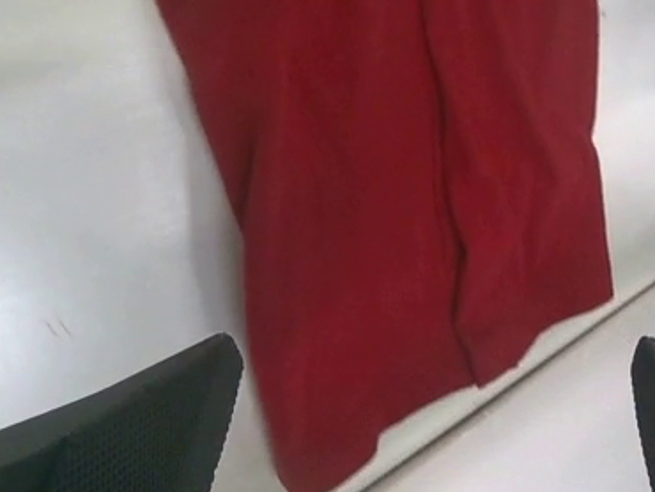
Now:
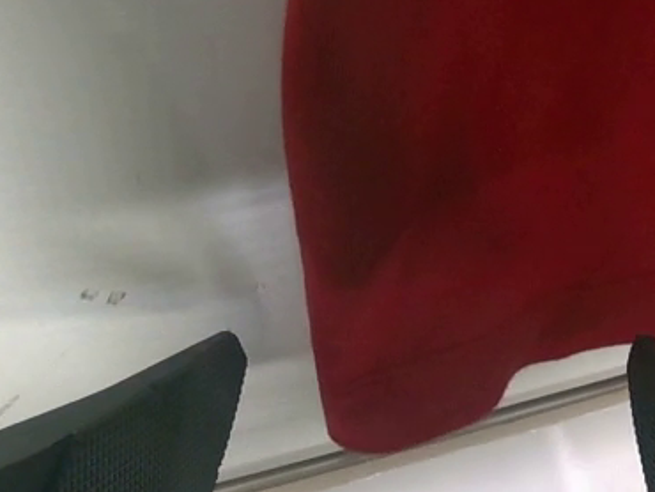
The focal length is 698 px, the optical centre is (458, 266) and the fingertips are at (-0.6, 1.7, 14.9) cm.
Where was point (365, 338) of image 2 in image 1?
[294, 423]
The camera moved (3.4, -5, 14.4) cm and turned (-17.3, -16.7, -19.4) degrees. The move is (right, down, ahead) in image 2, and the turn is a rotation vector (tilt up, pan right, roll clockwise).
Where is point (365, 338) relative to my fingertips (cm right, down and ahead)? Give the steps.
Same point in image 1: (294, 423)
Lens distortion: small
Without the rotation = (294, 423) rotated by (17.3, 16.7, 19.4) degrees = (493, 184)
Shift in y = 184 − 338 = -154 px
Pixels from centre = 184 − 266 = -82 px
Depth = (focal length × move down − pixels from centre × move ahead) / shift = (698 × (-5) − (-82) × 14.4) / (-154) = (-3490 − (-1180.8)) / (-154) = -2309.2 / (-154) = 15.0 cm
Right of the camera = (x − centre x) × depth / focal length = (365 − 458) × 15.0 / 698 = -2.0 cm
Down from the camera = (y − centre y) × depth / focal length = (338 − 266) × 15.0 / 698 = 1.5 cm
Offset = (right, down, depth) − fingertips = (-2.0, 1.5, 15.0) − (-0.6, 1.7, 14.9) = (-1.4, -0.2, 0.1) cm
If I closed now, would that point be between the fingertips? yes
